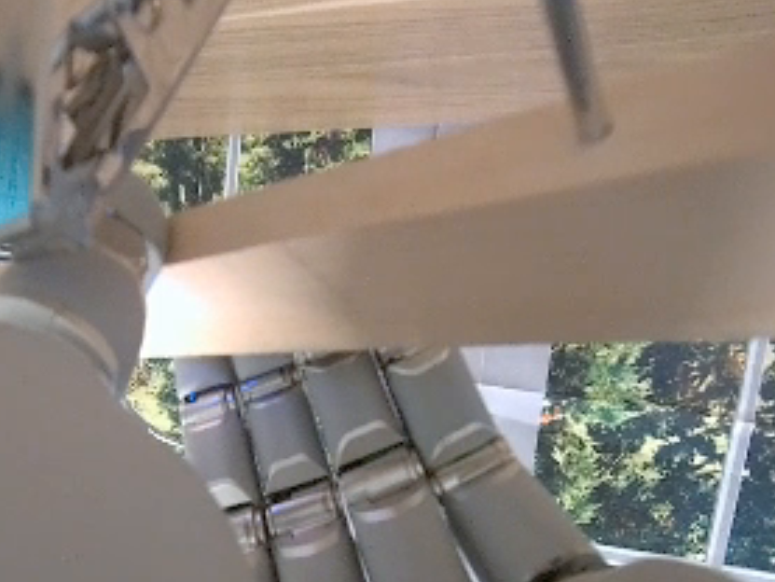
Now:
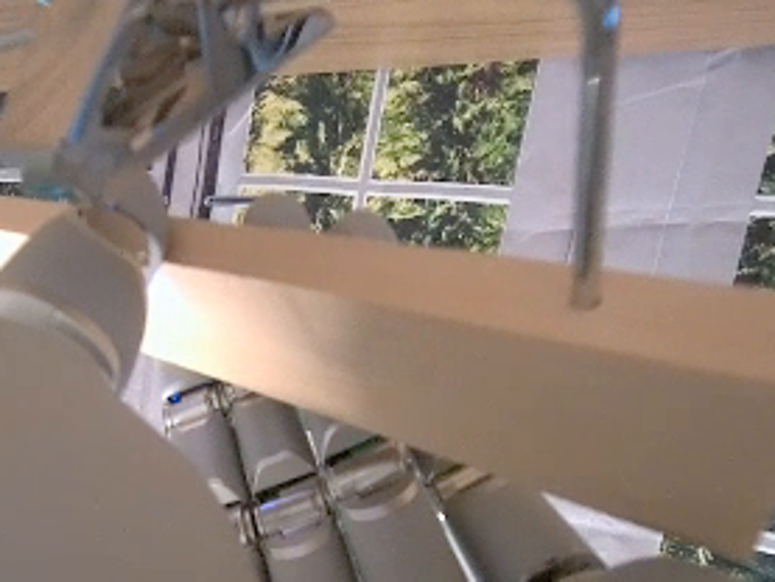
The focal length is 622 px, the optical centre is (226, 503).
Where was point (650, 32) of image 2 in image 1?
[461, 107]
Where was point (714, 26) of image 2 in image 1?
[514, 104]
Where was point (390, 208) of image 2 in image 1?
hidden
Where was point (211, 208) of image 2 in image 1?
hidden
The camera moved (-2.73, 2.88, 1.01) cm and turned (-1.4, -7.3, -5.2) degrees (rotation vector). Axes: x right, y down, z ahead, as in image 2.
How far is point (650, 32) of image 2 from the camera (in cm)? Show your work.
Same point in image 1: (461, 107)
Lens distortion: small, but non-square pixels can throw off triangulation
Depth ~ 40.2 cm
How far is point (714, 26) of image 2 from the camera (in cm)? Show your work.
Same point in image 1: (514, 104)
Lens distortion: small, but non-square pixels can throw off triangulation
Depth ~ 38.6 cm
